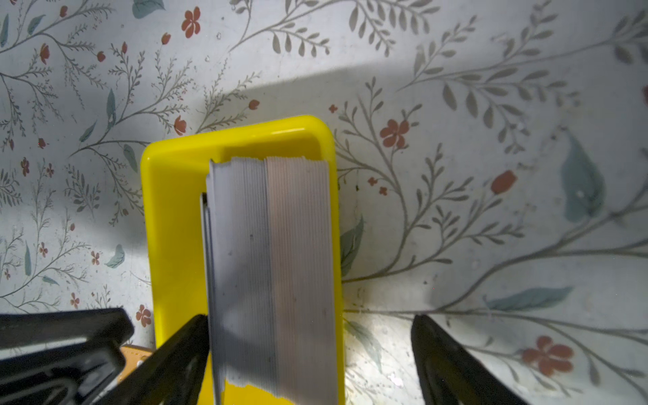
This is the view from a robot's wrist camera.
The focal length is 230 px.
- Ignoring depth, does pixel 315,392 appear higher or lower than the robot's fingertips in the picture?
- lower
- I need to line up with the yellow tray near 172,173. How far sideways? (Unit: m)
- 0.070 m left
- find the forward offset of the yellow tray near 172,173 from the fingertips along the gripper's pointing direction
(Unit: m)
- ~0.047 m
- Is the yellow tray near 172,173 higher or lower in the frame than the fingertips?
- higher
